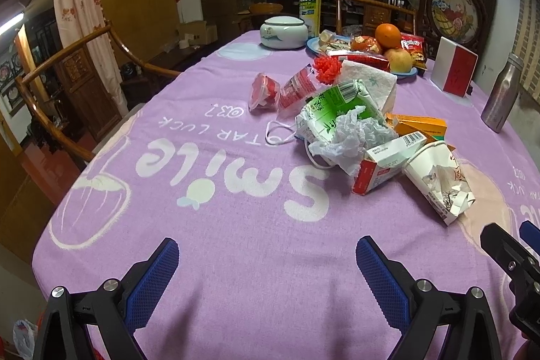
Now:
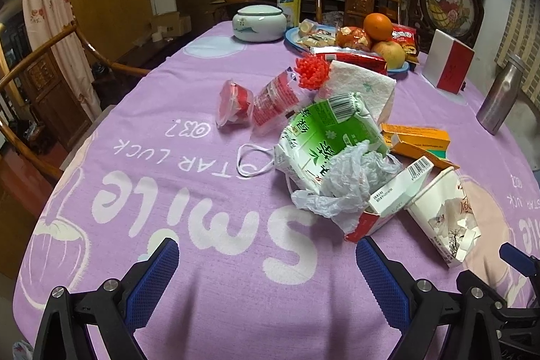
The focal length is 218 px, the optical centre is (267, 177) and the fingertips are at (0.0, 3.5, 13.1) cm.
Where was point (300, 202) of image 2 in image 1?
[314, 149]
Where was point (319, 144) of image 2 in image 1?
[331, 120]
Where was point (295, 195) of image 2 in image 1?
[311, 145]
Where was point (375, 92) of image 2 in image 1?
[379, 86]
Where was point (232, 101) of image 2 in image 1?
[263, 88]
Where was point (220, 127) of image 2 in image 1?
[252, 110]
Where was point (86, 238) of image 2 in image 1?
[128, 189]
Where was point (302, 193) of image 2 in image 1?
[316, 143]
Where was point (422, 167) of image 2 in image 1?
[416, 138]
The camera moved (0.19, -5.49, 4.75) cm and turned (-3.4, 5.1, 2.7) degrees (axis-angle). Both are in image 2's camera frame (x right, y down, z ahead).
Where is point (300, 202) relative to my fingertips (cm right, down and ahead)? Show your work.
In image 1: (314, 149)
Lens distortion: small
Corrected for the turn = (314, 149) rotated by (3.4, -5.1, -2.7) degrees = (293, 135)
Shift in y = 135 - 202 = -67 px
Pixels from centre = 135 - 177 = -42 px
Depth = (focal length * move down - pixels from centre * move ahead) / shift = (218 * (-5.49) - (-42) * 4.75) / (-67) = (-1196.82 - (-199.5)) / (-67) = -997.32 / (-67) = 14.9 cm
Right of the camera = (x - centre x) * depth / focal length = (300 - 267) * 14.9 / 218 = 2.3 cm
Down from the camera = (y - centre y) * depth / focal length = (202 - 177) * 14.9 / 218 = 1.7 cm
Offset = (right, down, depth) - fingertips = (2.3, 1.7, 14.9) - (0.0, 3.5, 13.1) = (2.3, -1.8, 1.8) cm
Between the fingers? no
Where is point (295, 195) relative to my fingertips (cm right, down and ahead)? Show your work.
In image 1: (311, 145)
Lens distortion: small
Corrected for the turn = (311, 145) rotated by (3.4, -5.1, -2.7) degrees = (290, 131)
Shift in y = 131 - 195 = -64 px
Pixels from centre = 131 - 177 = -46 px
Depth = (focal length * move down - pixels from centre * move ahead) / shift = (218 * (-5.49) - (-46) * 4.75) / (-64) = (-1196.82 - (-218.5)) / (-64) = -978.32 / (-64) = 15.3 cm
Right of the camera = (x - centre x) * depth / focal length = (295 - 267) * 15.3 / 218 = 2.0 cm
Down from the camera = (y - centre y) * depth / focal length = (195 - 177) * 15.3 / 218 = 1.3 cm
Offset = (right, down, depth) - fingertips = (2.0, 1.3, 15.3) - (0.0, 3.5, 13.1) = (2.0, -2.2, 2.2) cm
Between the fingers? no
